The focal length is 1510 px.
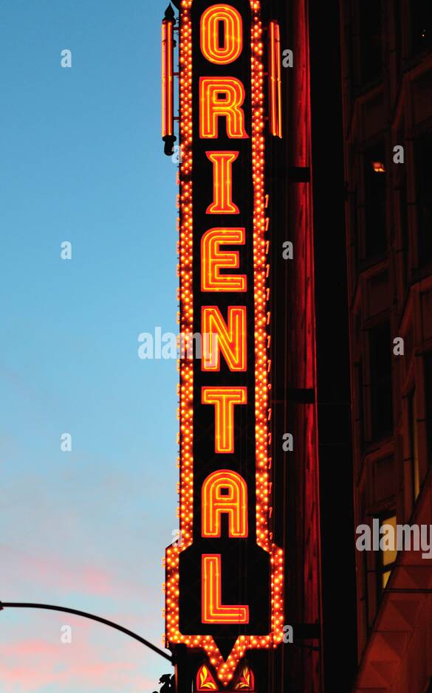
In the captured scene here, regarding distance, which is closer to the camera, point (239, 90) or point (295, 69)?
point (239, 90)

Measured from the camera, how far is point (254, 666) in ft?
167

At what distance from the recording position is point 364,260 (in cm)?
3109

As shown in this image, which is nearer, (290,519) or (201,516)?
(201,516)

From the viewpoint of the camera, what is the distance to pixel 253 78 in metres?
34.3

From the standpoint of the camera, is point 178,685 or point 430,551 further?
point 430,551

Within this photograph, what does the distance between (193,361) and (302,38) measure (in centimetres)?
1649

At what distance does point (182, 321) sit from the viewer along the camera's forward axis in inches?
1241

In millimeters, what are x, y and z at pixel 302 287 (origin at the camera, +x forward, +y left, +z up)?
(46699, -2660, 1818)

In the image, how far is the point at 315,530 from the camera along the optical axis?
3888 centimetres

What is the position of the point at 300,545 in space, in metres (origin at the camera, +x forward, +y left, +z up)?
(47.54, -2.65, -6.28)

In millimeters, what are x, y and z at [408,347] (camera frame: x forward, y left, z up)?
(26443, -3358, -27)

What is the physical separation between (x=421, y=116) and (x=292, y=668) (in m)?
28.6

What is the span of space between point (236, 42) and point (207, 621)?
13419mm

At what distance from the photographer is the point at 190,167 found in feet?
109

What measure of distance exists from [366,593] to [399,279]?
711cm

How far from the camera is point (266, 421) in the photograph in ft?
102

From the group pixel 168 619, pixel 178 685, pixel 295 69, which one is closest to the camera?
pixel 178 685

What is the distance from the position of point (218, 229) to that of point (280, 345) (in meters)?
19.3

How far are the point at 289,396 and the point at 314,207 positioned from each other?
4.99 meters

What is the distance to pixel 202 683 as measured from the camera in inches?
1155

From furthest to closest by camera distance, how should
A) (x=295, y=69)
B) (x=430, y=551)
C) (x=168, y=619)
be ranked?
(x=295, y=69), (x=168, y=619), (x=430, y=551)

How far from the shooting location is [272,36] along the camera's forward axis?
114 feet
